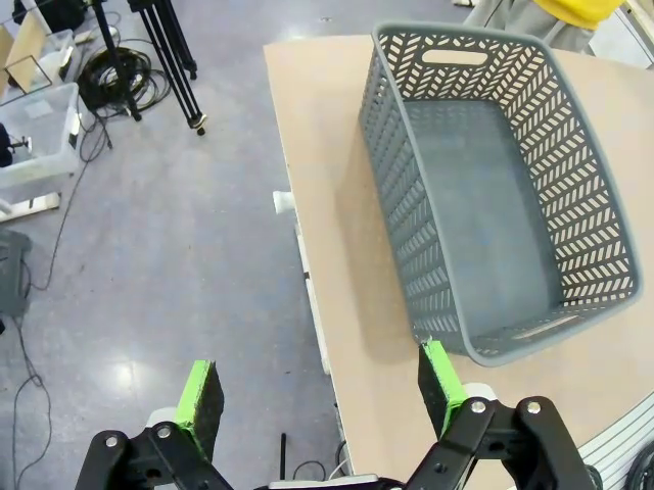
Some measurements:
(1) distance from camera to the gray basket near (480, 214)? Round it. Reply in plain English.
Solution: The depth of the gray basket near (480, 214) is 0.39 m.
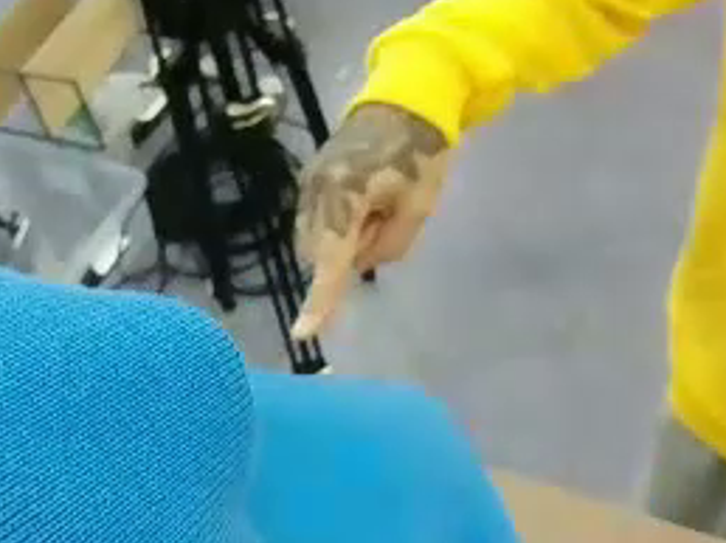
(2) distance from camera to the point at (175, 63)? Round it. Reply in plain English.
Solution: The depth of the point at (175, 63) is 1.52 m.
